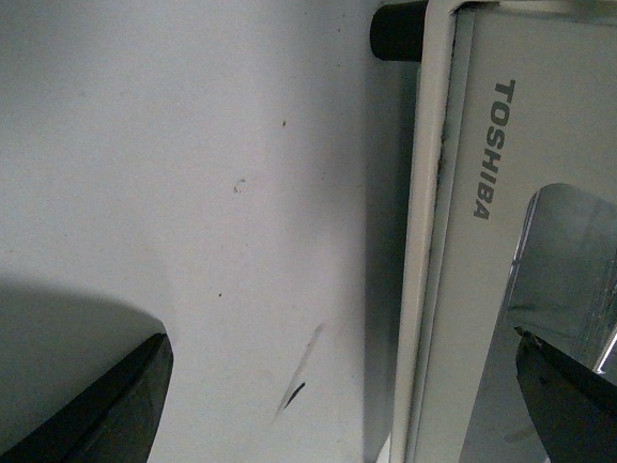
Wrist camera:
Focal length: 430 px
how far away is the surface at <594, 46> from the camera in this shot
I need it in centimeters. 9.4 cm
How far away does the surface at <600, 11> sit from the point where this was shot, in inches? 3.7 in
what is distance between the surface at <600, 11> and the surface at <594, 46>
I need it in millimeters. 7 mm
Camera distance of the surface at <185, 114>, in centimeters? 8.7 cm
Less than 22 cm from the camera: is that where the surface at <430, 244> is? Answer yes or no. yes
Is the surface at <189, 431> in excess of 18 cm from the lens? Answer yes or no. no
